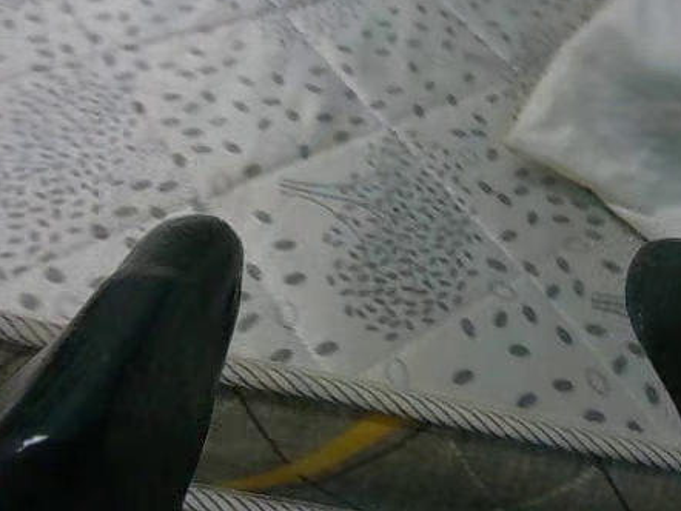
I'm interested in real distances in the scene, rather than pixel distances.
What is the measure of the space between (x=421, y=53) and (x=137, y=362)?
12.38 inches

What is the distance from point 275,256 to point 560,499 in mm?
152

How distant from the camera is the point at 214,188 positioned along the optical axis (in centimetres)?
28.0

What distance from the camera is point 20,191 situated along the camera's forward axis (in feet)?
0.880

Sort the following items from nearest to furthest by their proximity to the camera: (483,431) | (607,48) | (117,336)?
(117,336), (483,431), (607,48)

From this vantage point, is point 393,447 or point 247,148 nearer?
point 393,447

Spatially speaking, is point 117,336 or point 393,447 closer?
point 117,336

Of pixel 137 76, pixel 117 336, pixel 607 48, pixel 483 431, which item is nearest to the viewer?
pixel 117 336

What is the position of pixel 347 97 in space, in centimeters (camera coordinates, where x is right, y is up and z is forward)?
(0.4, 8.2, 32.0)

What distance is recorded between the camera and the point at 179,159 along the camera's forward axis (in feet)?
0.938

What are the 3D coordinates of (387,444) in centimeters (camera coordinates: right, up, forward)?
(1.9, -7.2, 24.2)

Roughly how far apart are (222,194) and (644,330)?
8.33 inches

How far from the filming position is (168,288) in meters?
0.076

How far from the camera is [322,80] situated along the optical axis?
324mm

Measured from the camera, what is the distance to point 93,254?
257 mm

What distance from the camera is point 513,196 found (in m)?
0.298

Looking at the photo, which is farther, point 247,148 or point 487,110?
point 487,110

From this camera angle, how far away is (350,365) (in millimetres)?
244

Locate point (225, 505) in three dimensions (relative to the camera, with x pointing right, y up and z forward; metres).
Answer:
(-0.047, -0.104, 0.273)

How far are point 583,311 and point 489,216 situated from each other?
61mm

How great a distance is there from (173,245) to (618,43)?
0.834 ft

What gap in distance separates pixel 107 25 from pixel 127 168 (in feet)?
0.319

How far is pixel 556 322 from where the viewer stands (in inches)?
10.38
